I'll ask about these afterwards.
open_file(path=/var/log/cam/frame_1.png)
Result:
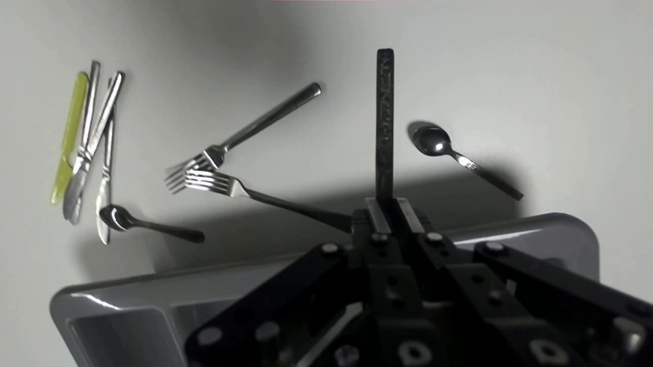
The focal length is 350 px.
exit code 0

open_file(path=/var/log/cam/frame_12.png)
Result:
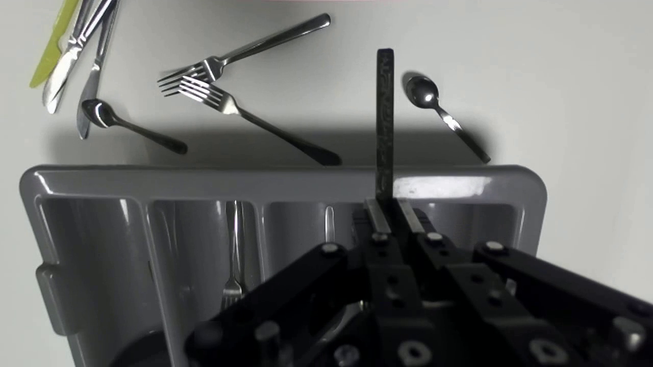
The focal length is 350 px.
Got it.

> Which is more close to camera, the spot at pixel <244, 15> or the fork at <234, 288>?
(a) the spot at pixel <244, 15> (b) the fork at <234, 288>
a
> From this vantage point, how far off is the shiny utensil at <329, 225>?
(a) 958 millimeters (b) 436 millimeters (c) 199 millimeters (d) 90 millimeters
b
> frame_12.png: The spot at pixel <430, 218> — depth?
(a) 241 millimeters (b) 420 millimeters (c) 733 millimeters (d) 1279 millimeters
b
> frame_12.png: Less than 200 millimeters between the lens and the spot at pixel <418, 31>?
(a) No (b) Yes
a
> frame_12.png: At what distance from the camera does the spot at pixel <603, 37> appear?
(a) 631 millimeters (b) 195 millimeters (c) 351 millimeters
c
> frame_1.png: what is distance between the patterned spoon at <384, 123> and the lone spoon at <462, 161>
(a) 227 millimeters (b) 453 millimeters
a
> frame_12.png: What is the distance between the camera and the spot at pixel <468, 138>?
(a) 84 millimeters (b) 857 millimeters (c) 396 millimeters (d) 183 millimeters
c
